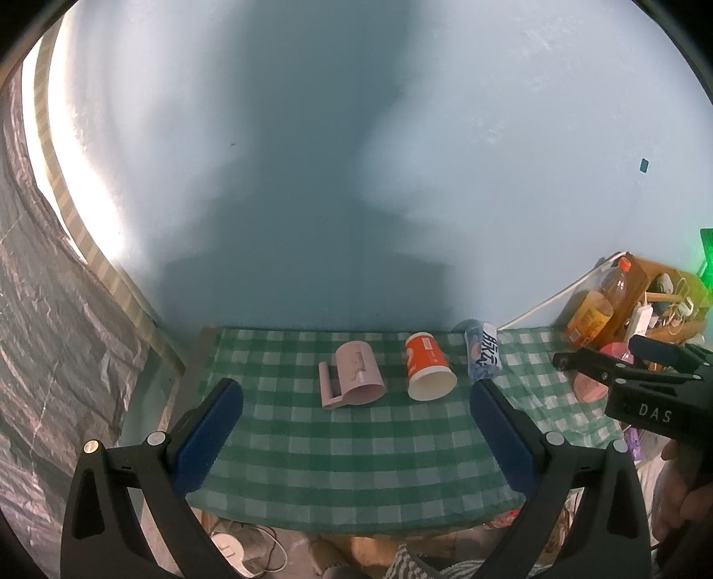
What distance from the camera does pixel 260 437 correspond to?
0.41m

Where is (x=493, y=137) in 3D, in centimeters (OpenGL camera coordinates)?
(19.5, 22.8, -30.1)

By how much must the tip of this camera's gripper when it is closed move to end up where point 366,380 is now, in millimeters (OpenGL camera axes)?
(19, -94, -294)

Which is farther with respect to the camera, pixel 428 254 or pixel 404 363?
pixel 404 363

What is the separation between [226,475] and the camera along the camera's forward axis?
1.159 ft

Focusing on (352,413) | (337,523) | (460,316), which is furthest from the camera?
(460,316)

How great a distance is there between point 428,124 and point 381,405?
0.46m

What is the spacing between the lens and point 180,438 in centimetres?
6.6

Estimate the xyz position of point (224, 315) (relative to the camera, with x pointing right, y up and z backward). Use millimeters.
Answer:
(-288, -36, -558)

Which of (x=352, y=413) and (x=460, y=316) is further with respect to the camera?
(x=460, y=316)

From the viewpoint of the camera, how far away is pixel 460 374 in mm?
509

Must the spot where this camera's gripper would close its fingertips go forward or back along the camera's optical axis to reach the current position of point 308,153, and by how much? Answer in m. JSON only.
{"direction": "forward", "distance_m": 0.200}

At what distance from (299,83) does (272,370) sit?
0.49m

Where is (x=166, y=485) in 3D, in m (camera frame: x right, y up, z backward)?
(-0.049, -0.048, -0.046)

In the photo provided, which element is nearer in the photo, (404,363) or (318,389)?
(318,389)

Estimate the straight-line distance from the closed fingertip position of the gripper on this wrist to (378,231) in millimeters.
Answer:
324

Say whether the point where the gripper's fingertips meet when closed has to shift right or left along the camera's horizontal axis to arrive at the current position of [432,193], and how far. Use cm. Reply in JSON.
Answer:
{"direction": "right", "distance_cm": 11.5}

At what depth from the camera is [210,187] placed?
1.166 ft

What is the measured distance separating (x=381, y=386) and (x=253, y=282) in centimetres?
29.9

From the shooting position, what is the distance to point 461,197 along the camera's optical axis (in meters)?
0.37

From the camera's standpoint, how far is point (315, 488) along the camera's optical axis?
1.162ft

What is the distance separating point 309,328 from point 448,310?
30.0cm

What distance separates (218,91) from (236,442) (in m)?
0.55

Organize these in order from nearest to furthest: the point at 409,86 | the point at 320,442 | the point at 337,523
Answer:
the point at 409,86, the point at 337,523, the point at 320,442

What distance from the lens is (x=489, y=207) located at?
38.0cm

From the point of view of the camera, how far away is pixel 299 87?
26.4 cm

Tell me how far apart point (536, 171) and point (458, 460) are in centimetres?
49.3
